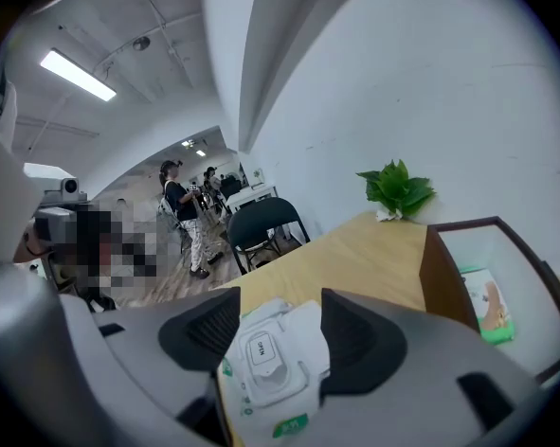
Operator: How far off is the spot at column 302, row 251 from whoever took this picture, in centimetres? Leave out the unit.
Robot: 38.2
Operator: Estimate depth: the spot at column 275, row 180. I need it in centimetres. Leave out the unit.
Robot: 156.5
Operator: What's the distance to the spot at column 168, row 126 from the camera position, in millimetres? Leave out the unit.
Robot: 2164
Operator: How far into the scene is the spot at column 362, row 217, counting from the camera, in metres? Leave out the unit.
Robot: 0.420
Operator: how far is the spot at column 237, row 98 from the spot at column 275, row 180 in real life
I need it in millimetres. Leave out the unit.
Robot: 891
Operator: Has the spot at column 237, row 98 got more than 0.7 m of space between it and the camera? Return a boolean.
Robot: true
